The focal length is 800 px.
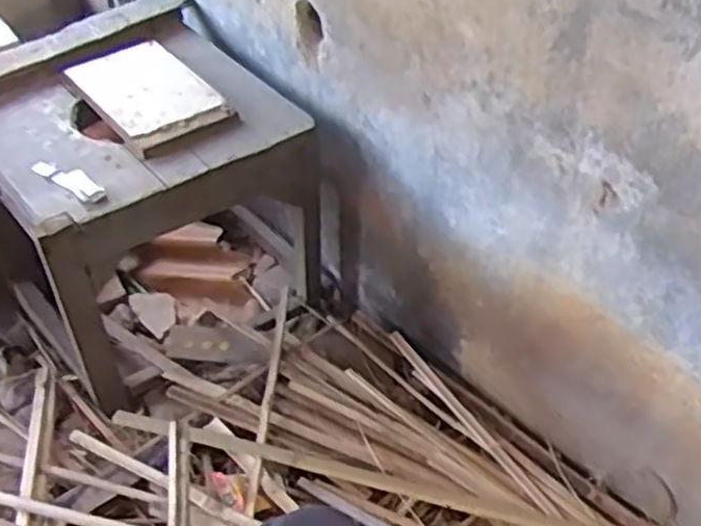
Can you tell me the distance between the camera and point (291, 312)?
4.486 feet

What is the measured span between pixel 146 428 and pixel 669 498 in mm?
739

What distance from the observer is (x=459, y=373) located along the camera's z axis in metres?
1.263

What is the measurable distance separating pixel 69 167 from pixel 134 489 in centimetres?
45.2

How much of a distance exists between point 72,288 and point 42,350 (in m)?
0.272

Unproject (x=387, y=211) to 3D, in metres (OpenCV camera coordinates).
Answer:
(0.057, -0.078, 1.225)

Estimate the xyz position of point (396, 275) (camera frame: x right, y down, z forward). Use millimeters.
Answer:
(75, 22, 1292)

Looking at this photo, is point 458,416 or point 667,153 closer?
point 667,153

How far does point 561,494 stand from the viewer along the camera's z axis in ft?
3.533

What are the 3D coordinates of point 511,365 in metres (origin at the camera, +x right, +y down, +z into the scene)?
(0.233, 0.149, 1.150)

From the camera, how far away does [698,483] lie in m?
0.968

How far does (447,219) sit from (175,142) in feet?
1.256

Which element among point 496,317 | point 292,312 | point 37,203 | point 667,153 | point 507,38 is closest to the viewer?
point 667,153

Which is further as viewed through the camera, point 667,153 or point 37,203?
point 37,203

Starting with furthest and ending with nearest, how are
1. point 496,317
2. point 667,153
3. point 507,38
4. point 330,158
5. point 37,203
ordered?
point 330,158, point 496,317, point 37,203, point 507,38, point 667,153

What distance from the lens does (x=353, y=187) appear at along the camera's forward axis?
1.260 metres

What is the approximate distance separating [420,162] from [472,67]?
0.614ft

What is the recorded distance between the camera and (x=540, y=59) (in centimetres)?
84.7

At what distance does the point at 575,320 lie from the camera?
3.276 feet

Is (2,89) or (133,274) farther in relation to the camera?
(133,274)

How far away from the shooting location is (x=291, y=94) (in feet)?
3.951

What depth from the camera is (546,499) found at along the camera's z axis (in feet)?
3.471

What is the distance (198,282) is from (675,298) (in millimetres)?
912
